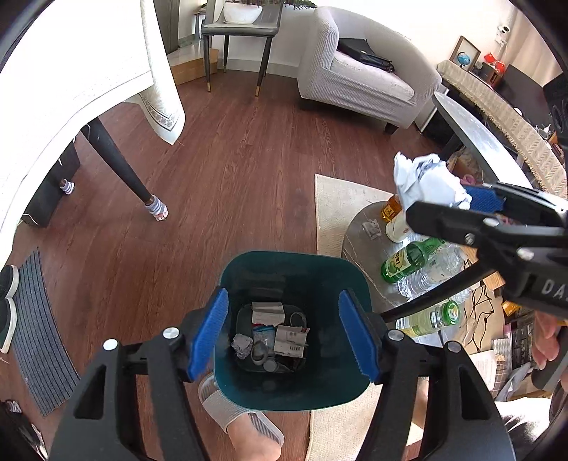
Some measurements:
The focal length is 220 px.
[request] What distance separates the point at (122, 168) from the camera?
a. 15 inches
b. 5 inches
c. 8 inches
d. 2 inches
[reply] a. 15 inches
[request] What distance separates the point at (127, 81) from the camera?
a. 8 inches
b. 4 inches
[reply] a. 8 inches
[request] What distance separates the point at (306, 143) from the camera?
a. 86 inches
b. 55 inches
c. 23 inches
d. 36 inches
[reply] d. 36 inches
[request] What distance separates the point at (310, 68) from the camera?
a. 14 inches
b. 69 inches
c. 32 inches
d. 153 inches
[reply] c. 32 inches
